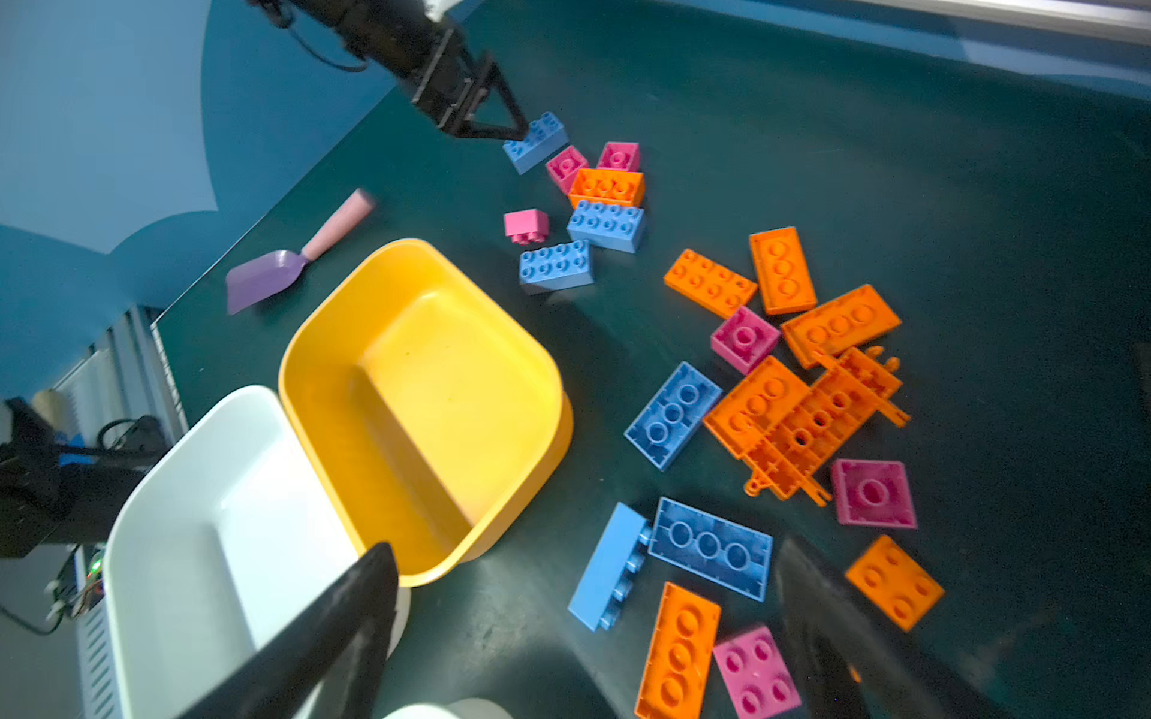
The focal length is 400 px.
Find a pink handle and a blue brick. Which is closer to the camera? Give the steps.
Pink handle: pixel (357, 205), depth ≈ 47.4 cm
Blue brick: pixel (665, 425), depth ≈ 27.6 cm
Depths: 27.6 < 47.4
Closer to the camera: blue brick
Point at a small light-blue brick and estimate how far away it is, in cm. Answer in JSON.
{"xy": [617, 560], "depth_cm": 23.7}
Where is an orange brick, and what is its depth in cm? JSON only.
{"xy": [885, 573], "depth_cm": 21.7}
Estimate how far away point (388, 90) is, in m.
0.614
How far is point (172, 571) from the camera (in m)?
0.320
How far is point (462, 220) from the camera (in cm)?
44.0
